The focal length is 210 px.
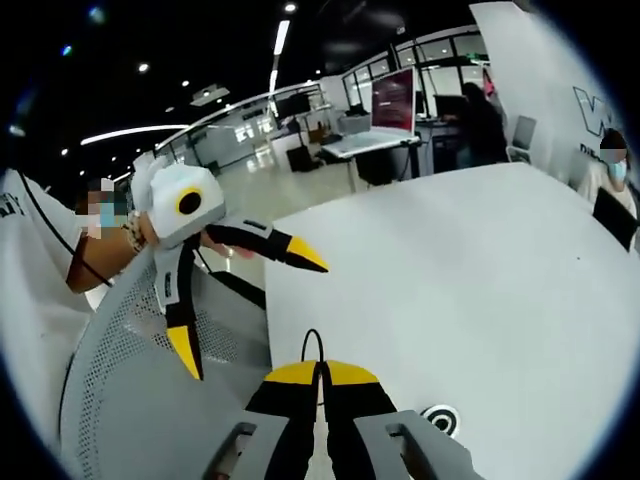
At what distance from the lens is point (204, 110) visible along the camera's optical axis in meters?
3.784

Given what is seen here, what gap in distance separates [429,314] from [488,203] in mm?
368

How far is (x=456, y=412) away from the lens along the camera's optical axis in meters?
0.119

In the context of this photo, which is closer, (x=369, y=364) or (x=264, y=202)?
(x=369, y=364)

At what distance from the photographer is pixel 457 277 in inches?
10.13

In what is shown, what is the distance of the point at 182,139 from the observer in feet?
13.435

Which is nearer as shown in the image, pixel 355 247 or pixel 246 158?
pixel 355 247

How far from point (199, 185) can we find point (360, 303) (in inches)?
9.06

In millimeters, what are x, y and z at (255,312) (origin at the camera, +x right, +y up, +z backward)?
(-98, -83, -297)

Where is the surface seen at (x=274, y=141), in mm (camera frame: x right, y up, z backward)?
(-835, 2050, -3297)

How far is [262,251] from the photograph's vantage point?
0.217 meters

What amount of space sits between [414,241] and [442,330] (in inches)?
6.95

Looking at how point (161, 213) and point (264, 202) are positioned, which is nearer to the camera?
point (161, 213)

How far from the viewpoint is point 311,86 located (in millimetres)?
4163

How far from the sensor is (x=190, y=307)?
16.2 centimetres

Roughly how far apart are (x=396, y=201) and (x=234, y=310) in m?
0.411

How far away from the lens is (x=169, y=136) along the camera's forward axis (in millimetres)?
3854
